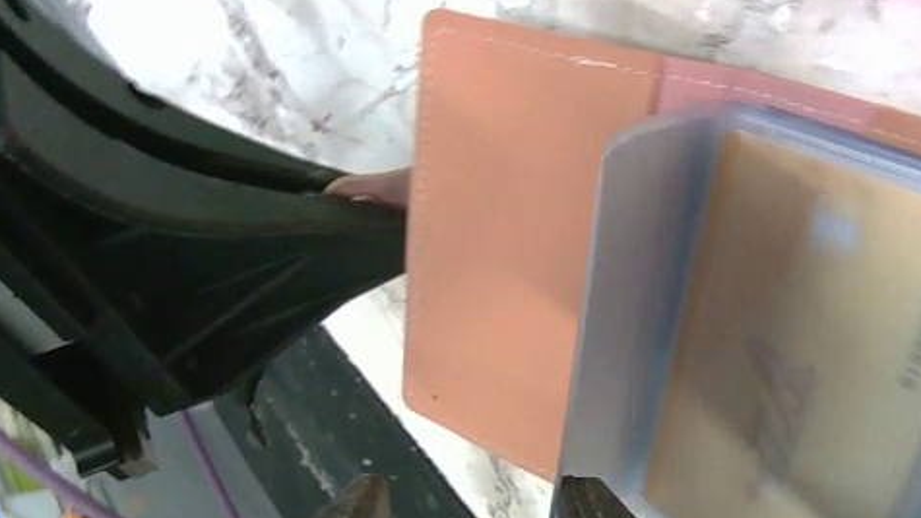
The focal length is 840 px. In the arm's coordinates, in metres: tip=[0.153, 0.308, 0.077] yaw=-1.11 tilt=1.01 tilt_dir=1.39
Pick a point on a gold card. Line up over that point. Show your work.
Gold card: pixel (842, 268)
Spot straight below the gripper: (621, 437)
Offset right in the picture: about 0.034 m
Offset up in the picture: about 0.038 m
Picture right, in the arm's axes = (cos(yaw), sin(yaw)) = (cos(-1.11), sin(-1.11)) = (0.445, -0.896)
Picture up, in the arm's axes = (-sin(yaw), cos(yaw)) = (0.896, 0.445)
Move = offset right * picture right + offset up * picture up = 0.034 * (0.445, -0.896) + 0.038 * (0.896, 0.445) = (0.049, -0.014) m
Goal = tip + move = (0.153, 0.308) + (0.049, -0.014) = (0.202, 0.294) m
Distance to move = sqrt(0.049^2 + (-0.014)^2) = 0.051 m
Lined up to begin with (within 0.02 m)? 0.051 >= 0.02, so no
